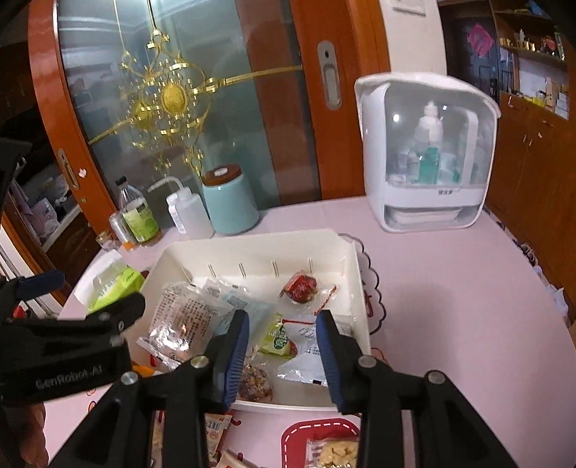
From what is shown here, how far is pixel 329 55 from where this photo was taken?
0.40 metres

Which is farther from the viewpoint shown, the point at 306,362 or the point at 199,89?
the point at 199,89

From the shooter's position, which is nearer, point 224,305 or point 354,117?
point 224,305

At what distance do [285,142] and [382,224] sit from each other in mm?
294

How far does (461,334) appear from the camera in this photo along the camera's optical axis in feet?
0.84

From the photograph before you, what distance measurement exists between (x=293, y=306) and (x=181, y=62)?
0.56 meters

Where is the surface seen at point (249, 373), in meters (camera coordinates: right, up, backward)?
(-0.045, -0.165, -0.245)

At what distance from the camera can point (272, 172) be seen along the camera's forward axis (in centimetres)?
59.5

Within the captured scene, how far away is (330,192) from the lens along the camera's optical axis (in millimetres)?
603

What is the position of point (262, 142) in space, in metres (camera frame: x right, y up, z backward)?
(-0.061, 0.222, -0.545)

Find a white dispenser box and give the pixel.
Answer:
(426, 153)

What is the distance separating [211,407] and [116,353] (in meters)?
0.05

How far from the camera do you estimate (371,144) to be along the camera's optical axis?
0.38 m

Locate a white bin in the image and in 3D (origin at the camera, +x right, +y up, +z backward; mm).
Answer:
[250,241], at (-59, -12, -371)

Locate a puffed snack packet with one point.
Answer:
(332, 463)

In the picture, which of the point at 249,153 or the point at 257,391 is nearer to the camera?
the point at 257,391

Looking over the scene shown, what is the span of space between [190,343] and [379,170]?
39.0cm

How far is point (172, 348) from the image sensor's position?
24.9 centimetres

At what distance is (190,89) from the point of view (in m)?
0.44

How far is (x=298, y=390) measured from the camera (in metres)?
0.25
